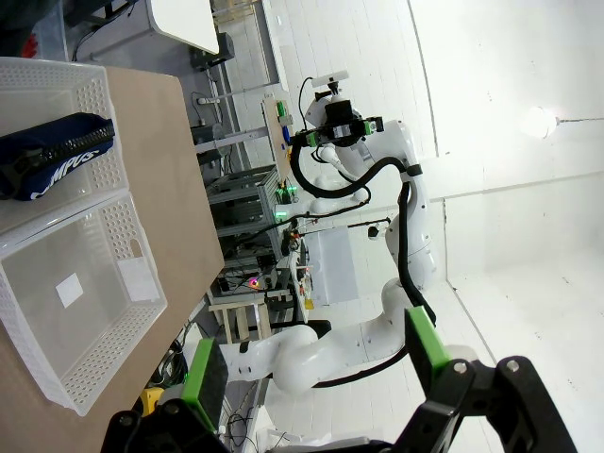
Q1. am i right that the spot at 64,212 is further from camera than the spot at 41,373
A1. Yes

Q2. camera to the spot at 582,206 distance pls
A2. 315 centimeters

Q3. Which is nearer to us in this shot, the spot at 141,55 or the spot at 587,192?
A3. The spot at 141,55

